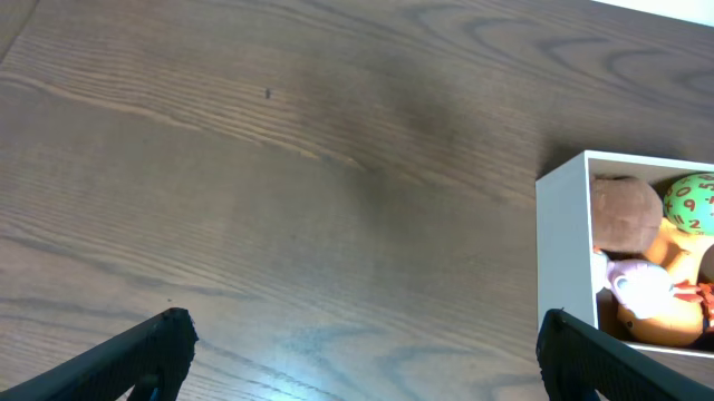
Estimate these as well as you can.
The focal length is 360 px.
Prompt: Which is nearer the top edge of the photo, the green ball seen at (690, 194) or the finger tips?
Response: The green ball seen at (690, 194).

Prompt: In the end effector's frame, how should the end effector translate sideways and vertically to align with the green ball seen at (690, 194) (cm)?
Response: Right 33.7 cm, down 8.3 cm.

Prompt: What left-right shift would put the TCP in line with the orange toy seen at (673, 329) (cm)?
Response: Right 31.8 cm.

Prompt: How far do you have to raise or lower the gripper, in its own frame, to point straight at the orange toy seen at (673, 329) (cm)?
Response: Down 20.4 cm.

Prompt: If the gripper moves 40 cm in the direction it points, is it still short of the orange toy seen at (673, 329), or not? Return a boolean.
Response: False

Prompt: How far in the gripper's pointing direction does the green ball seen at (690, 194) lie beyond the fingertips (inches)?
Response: 10.3 in.

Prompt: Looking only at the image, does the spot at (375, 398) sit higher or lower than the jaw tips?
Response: Lower.

